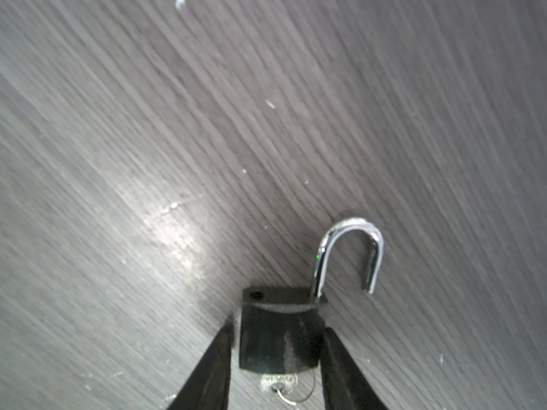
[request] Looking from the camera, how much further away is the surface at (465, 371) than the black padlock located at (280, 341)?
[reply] 0.022 metres
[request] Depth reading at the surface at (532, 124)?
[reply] 0.079 metres
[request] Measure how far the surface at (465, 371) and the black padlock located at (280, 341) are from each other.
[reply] 0.095 metres
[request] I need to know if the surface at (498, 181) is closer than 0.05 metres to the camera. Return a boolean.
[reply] false
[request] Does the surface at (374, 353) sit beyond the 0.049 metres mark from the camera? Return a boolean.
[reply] true
